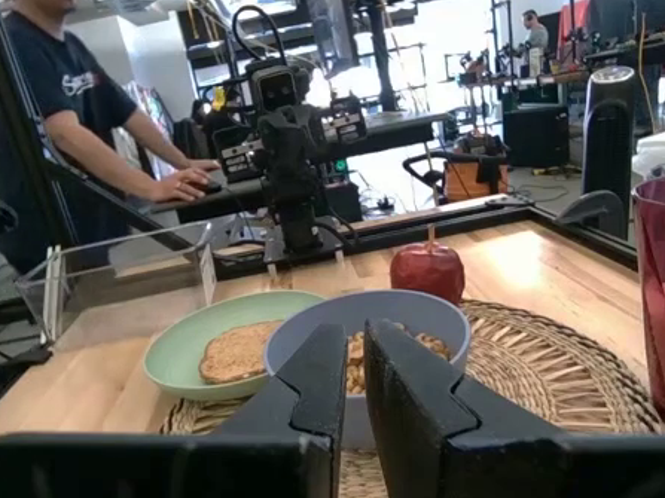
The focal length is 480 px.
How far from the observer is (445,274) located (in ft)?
1.511

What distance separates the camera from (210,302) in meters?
0.659

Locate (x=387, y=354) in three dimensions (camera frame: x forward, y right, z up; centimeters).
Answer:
(8.7, 1.0, -1.9)

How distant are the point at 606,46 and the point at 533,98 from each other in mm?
796

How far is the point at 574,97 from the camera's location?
4.606 meters

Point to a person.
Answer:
[79, 113]

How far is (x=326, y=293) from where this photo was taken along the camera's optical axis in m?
0.644

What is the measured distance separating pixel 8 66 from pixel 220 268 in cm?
40.3

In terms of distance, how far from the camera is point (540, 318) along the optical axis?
480mm

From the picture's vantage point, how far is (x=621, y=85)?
1.458 meters

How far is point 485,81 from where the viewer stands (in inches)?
185.50

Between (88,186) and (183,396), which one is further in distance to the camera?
(88,186)

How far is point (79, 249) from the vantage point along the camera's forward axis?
2.278ft

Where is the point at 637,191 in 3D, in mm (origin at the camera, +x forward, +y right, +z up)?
(324, 199, 38)

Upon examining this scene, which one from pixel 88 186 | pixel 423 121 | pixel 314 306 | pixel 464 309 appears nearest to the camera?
pixel 314 306

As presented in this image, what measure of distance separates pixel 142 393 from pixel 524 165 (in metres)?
4.655

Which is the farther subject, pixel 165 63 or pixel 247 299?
pixel 165 63

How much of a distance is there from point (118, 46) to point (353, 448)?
5530mm
